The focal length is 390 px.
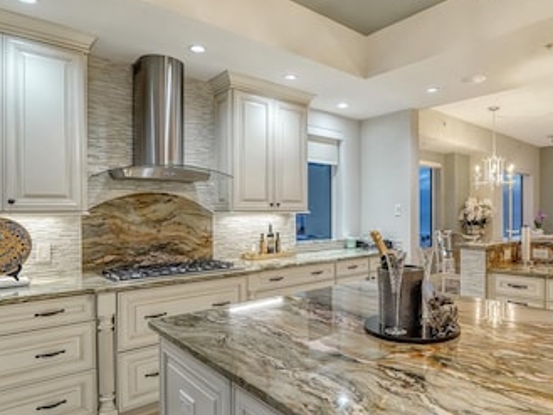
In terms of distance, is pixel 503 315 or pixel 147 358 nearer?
pixel 503 315

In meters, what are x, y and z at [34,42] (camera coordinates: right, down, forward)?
(-1.46, -1.03, 2.75)

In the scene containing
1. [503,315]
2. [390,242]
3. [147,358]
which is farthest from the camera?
[390,242]

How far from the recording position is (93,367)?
2.67m

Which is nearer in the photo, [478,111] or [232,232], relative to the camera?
[232,232]

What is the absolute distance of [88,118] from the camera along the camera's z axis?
3216 mm

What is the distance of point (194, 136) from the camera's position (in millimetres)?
3679

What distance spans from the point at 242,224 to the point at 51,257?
155 cm

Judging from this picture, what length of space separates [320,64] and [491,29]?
1.28 m

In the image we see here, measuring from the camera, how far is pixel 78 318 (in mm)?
2618

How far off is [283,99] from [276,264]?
5.16 ft

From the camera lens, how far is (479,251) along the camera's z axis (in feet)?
9.75

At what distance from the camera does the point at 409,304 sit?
1.38 meters

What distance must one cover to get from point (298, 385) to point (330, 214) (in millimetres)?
3963

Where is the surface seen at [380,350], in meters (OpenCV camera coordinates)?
(0.36, 0.48, 1.26)

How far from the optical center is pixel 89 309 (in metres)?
2.65

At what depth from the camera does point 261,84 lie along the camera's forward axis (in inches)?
142

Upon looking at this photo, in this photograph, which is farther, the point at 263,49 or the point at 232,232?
the point at 232,232

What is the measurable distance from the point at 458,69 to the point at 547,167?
24.5 ft

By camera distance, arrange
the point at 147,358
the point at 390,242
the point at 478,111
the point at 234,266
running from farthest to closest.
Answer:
1. the point at 478,111
2. the point at 390,242
3. the point at 234,266
4. the point at 147,358

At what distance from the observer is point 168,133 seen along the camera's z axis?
3248 mm

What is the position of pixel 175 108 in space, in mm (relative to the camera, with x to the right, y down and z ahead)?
(-746, -782, 3270)

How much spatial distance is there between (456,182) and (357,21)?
16.1ft
